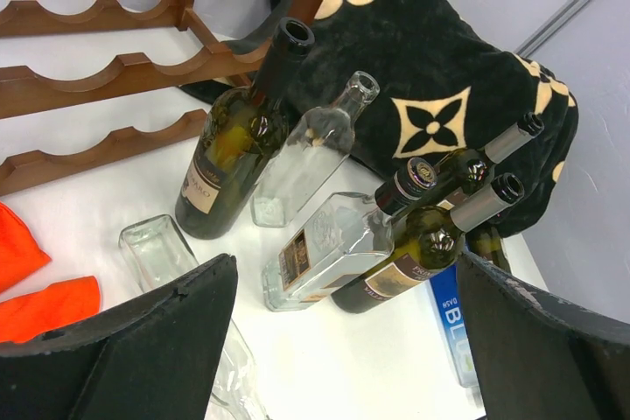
Query: From the camera's view, which way should the gripper move to get away from the green wine bottle at [244, 130]: left or right?
a) right
b) left
Result: a
Query: If someone wants the gripper to touch the green wine bottle at [244, 130], which way, left or right, should they move it in the camera's view?
a) right
b) left
Result: b
